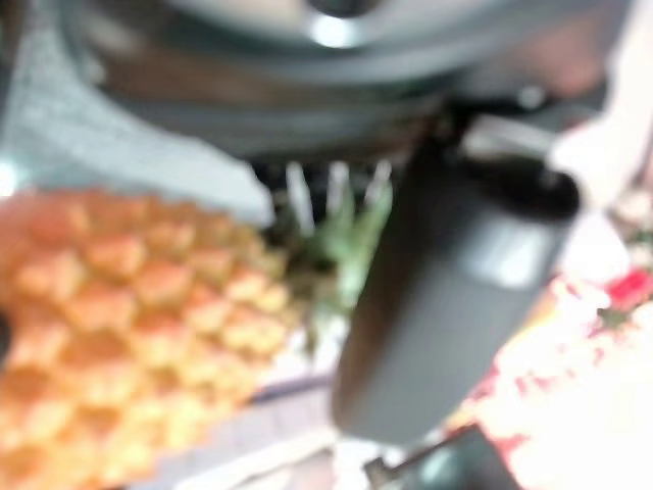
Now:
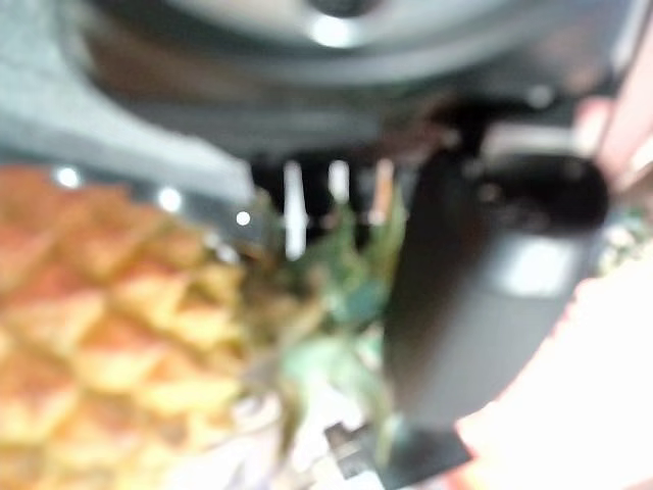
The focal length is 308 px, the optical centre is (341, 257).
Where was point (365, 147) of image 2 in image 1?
on the gripper
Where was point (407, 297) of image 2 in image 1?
on the gripper
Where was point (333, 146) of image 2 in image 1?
on the gripper
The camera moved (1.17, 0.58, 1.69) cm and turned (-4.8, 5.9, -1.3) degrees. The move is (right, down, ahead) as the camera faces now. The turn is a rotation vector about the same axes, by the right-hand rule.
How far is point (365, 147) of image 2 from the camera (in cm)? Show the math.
Same point in image 1: it moves with the camera, so can't triangulate
Depth: about 6.6 cm
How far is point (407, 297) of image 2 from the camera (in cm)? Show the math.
Same point in image 1: it moves with the camera, so can't triangulate
Depth: about 6.6 cm
